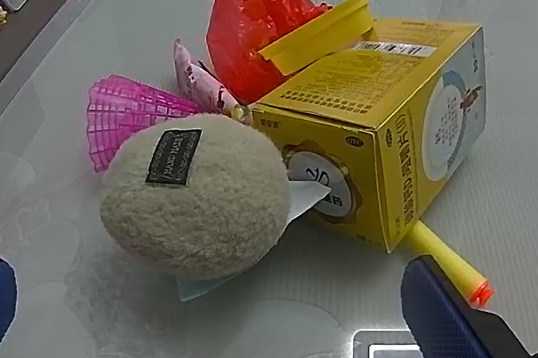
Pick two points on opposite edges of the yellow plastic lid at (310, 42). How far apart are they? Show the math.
Physical size ≈ 6.0 cm
Opposite edges: (273, 65), (369, 8)
Apparent size = sqrt((369 - 273)^2 + (65 - 8)^2) = 112 px
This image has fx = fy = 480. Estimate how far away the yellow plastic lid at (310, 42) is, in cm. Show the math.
Depth = focal length * physical size / apparent size = 480 * 6.0 / 112 = 25.7 cm
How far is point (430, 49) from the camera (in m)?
0.21
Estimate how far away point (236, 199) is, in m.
0.17
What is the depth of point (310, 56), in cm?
24.1
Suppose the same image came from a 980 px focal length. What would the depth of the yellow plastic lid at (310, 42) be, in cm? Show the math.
Depth = focal length * physical size / apparent size = 980 * 6.0 / 112 = 52.5 cm
